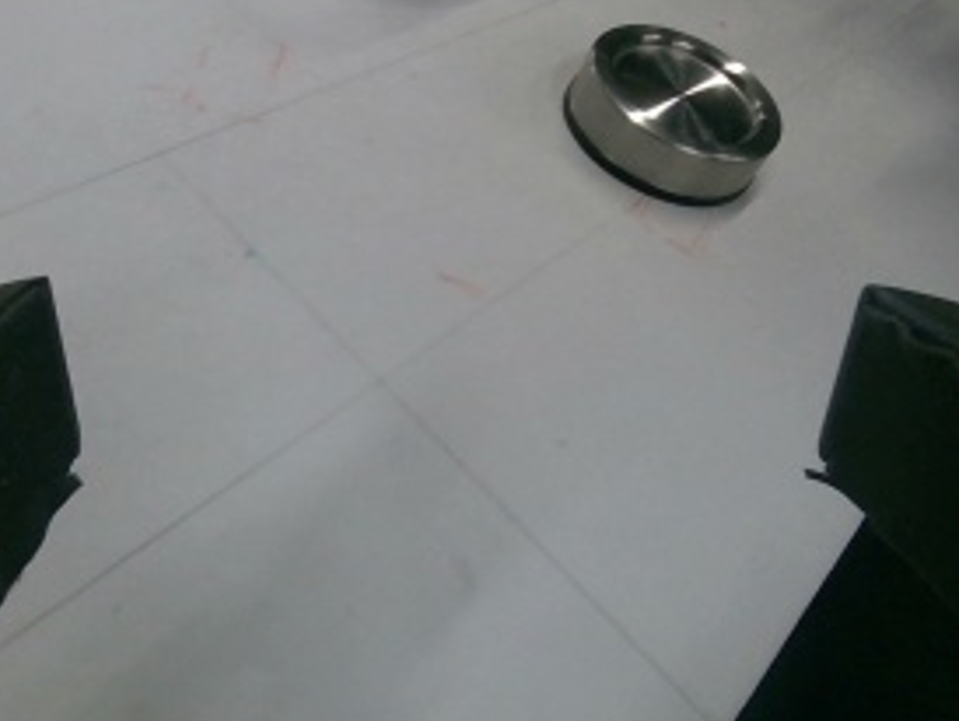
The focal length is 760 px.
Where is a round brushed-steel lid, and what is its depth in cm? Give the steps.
Pixel: (673, 110)
Edges: (586, 61), (758, 169)
Span in pixels = sqrt((758 - 586)^2 + (169 - 61)^2) = 203 px
Physical span: about 6.8 cm
Distance from the camera = focal length * physical span / span in pixels = 760 * 6.8 / 203 = 25.5 cm
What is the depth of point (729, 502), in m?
0.194
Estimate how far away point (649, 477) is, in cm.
19.2
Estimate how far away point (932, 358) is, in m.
0.073
